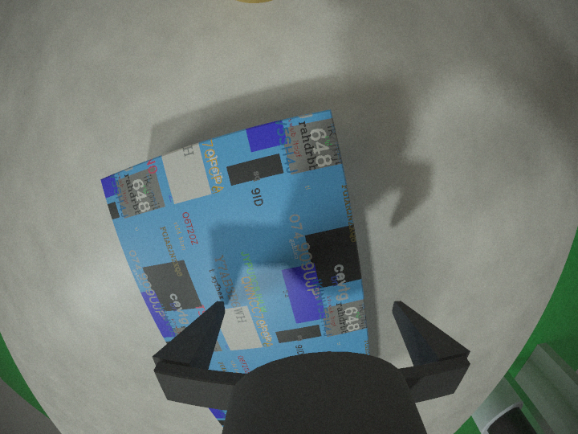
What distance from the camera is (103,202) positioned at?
0.581 feet

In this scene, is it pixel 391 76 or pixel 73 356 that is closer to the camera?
pixel 391 76

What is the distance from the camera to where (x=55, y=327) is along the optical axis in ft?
0.722

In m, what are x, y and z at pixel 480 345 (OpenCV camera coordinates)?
(0.211, 0.142, 0.210)

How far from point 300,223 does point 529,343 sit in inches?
98.52

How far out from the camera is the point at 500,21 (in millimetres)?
129

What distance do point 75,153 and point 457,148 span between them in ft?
1.004

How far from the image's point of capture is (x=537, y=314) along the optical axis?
0.202 m

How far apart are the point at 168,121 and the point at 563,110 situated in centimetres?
36.6

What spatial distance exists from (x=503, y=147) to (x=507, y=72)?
6.7 cm

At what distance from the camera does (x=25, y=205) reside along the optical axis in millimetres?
180

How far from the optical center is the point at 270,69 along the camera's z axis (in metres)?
0.153

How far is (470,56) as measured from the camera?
5.60 inches

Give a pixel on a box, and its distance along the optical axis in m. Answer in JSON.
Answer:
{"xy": [247, 242], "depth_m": 0.126}

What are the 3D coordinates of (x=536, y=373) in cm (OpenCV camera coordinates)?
(207.4, 130.8, 119.5)

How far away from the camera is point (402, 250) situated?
182 mm

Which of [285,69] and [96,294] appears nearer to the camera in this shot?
[285,69]

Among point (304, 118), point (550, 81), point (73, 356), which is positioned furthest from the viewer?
point (73, 356)
